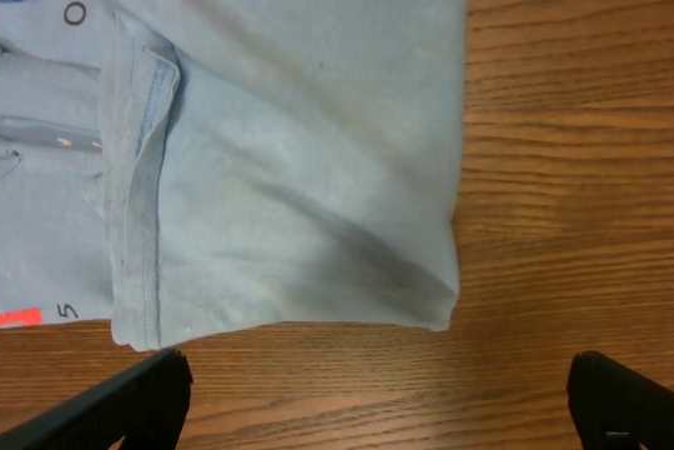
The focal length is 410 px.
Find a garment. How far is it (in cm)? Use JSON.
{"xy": [280, 104], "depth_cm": 22.8}
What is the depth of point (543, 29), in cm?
22.0
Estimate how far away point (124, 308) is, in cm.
23.8
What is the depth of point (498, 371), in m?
0.240
